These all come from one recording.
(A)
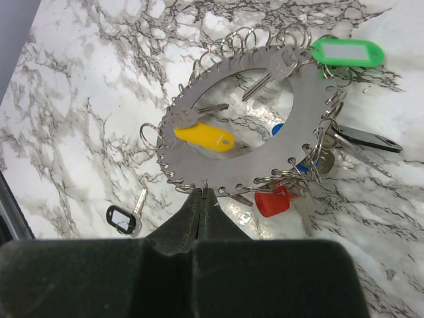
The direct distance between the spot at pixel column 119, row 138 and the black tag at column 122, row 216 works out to 4 inches.
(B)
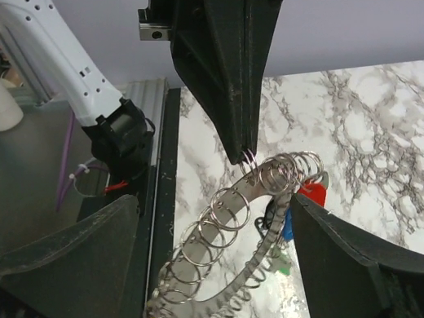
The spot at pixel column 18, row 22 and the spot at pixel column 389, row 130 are 24 inches apart.
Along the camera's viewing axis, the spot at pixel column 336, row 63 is 30 inches out.
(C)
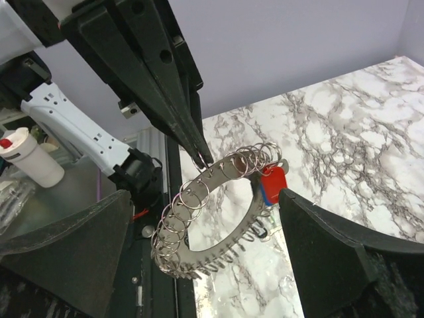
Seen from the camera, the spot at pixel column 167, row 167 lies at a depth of 28 inches.
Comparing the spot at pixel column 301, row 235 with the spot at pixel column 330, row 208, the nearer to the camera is the spot at pixel column 301, row 235.
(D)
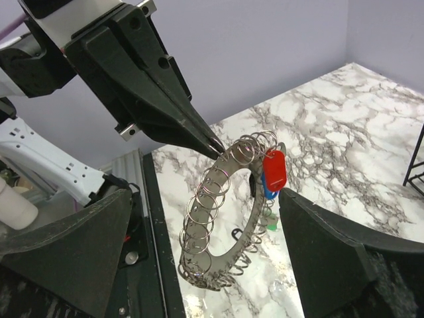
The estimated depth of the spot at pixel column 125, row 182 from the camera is 22 inches.
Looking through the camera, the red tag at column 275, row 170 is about 8 inches away.
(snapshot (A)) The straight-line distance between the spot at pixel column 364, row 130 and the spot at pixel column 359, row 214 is 2 inches.
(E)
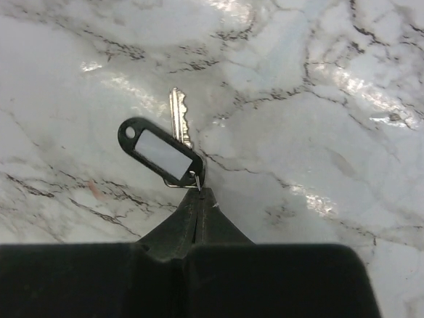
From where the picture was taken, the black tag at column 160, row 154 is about 6 inches away.
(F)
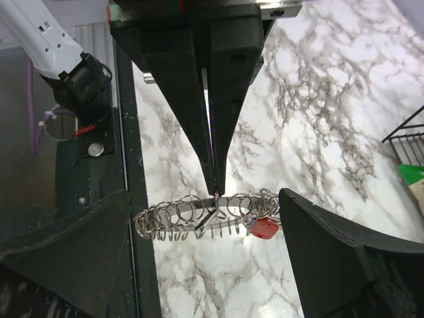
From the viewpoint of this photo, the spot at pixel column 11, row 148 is 20 inches away.
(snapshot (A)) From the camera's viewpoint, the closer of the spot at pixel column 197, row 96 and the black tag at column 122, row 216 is the spot at pixel column 197, row 96.
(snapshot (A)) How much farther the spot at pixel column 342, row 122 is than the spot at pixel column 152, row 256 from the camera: 6 inches.
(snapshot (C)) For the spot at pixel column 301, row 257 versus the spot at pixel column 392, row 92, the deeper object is the spot at pixel column 392, row 92.
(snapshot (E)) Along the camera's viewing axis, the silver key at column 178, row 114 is 6 inches out.
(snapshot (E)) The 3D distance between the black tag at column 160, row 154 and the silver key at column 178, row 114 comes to 1 inch.
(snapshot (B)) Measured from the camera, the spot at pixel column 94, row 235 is 4 inches away.
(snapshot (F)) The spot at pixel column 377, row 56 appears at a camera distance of 24 inches.
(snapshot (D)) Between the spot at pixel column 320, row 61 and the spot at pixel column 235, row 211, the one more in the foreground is the spot at pixel column 235, row 211.
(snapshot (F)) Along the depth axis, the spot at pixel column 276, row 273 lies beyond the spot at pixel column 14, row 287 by 14 inches.
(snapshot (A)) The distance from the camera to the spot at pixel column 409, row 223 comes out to 6 inches.
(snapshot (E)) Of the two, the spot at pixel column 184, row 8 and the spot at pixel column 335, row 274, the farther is the spot at pixel column 184, row 8.
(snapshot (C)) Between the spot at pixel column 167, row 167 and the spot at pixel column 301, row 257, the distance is 24 inches.
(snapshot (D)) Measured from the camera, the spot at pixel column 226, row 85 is 31 inches away.
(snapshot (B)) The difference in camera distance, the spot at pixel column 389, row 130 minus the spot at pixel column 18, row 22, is 8 inches.
